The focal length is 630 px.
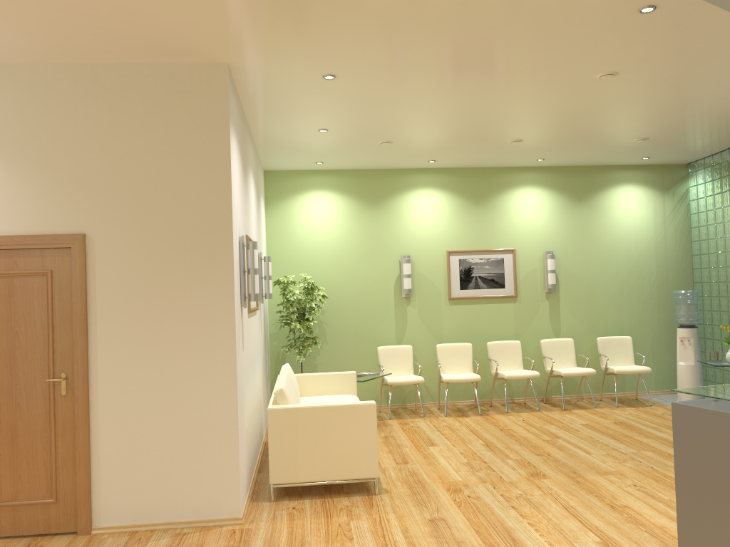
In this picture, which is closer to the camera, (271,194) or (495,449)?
(495,449)

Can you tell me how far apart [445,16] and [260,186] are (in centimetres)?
433

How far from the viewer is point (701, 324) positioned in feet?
29.8

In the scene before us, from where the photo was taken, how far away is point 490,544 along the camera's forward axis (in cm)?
403

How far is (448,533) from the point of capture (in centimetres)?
423

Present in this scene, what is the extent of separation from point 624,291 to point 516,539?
596cm

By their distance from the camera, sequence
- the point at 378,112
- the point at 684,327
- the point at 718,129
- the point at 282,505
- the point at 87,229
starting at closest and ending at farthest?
the point at 87,229 → the point at 282,505 → the point at 378,112 → the point at 718,129 → the point at 684,327

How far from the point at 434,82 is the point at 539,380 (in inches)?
206

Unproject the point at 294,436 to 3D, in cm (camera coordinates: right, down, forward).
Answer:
(-56, 129, 502)

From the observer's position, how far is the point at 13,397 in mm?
4433

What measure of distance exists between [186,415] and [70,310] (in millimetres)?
1113

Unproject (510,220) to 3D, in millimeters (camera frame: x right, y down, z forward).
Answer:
(2082, -759, 9029)

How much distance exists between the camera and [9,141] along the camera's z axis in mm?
4476

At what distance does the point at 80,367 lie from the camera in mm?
4458

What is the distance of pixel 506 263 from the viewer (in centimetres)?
900

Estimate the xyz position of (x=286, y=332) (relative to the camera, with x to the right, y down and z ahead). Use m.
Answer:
(-1.07, 0.82, 8.68)

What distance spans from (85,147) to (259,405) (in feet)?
10.4

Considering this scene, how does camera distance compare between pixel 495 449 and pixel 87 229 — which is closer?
pixel 87 229

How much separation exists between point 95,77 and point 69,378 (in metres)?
2.16

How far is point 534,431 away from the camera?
7.08 meters

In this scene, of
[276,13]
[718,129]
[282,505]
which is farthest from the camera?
[718,129]

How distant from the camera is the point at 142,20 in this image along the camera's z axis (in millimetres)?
3877

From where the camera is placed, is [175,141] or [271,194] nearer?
[175,141]
